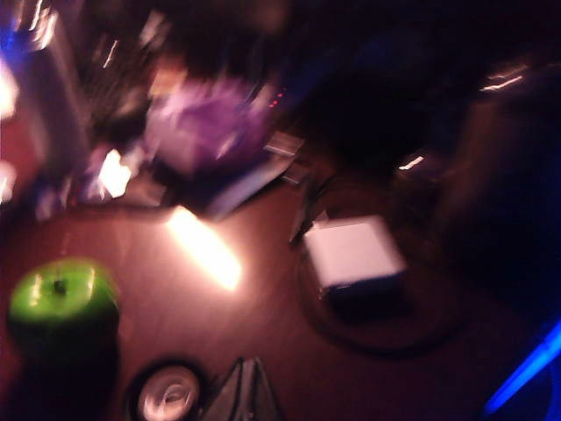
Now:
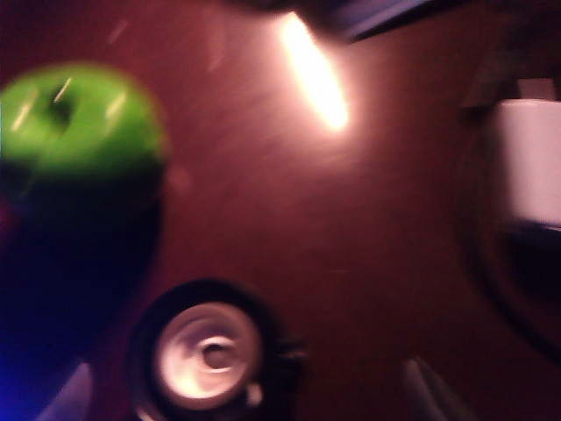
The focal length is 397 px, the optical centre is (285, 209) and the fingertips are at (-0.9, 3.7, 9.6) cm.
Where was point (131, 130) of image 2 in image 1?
[103, 292]
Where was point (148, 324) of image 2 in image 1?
[130, 394]
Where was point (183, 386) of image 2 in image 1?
[158, 416]
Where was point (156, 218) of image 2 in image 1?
[114, 353]
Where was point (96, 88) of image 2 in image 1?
[78, 271]
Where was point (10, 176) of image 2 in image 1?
[34, 332]
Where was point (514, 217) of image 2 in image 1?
[324, 287]
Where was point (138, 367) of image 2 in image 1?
[131, 416]
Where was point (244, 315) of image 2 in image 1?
[184, 369]
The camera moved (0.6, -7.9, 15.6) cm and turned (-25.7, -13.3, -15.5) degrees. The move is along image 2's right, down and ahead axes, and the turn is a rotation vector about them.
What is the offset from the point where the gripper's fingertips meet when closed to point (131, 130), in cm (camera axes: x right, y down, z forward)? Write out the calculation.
In image 1: (103, 292)
Lens distortion: small
With the camera's turn undone = (103, 292) rotated by (25.7, 13.3, 15.5) degrees = (211, 75)
Shift in x = 211 - 131 = 80 px
Pixels from centre = 211 - 285 = -74 px
Depth = (focal length * move right - pixels from centre * move ahead) / shift = (397 * 0.6 - (-74) * 15.6) / 80 = (238.2 - (-1154.4)) / 80 = 1392.6 / 80 = 17.4 cm
Right of the camera = (x - centre x) * depth / focal length = (131 - 285) * 17.4 / 397 = -6.7 cm
Down from the camera = (y - centre y) * depth / focal length = (130 - 209) * 17.4 / 397 = -3.5 cm
From the fingertips = (right, down, depth) - fingertips = (-6.7, -3.5, 17.4) - (-0.9, 3.7, 9.6) = (-5.8, -7.2, 7.8) cm
Is that point where the fingertips would close? no
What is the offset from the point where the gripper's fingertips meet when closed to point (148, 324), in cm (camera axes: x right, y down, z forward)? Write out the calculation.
In image 1: (130, 394)
Lens distortion: small
With the camera's turn undone = (130, 394) rotated by (25.7, 13.3, 15.5) degrees = (222, 171)
Shift in y = 171 - 324 = -153 px
Pixels from centre = 171 - 209 = -38 px
Depth = (focal length * move down - pixels from centre * move ahead) / shift = (397 * (-7.9) - (-38) * 15.6) / (-153) = (-3136.3 - (-592.8)) / (-153) = -2543.5 / (-153) = 16.6 cm
Right of the camera = (x - centre x) * depth / focal length = (148 - 285) * 16.6 / 397 = -5.7 cm
Down from the camera = (y - centre y) * depth / focal length = (324 - 209) * 16.6 / 397 = 4.8 cm
From the fingertips = (right, down, depth) - fingertips = (-5.7, 4.8, 16.6) - (-0.9, 3.7, 9.6) = (-4.8, 1.1, 7.0) cm
Is that point where the fingertips would close? no
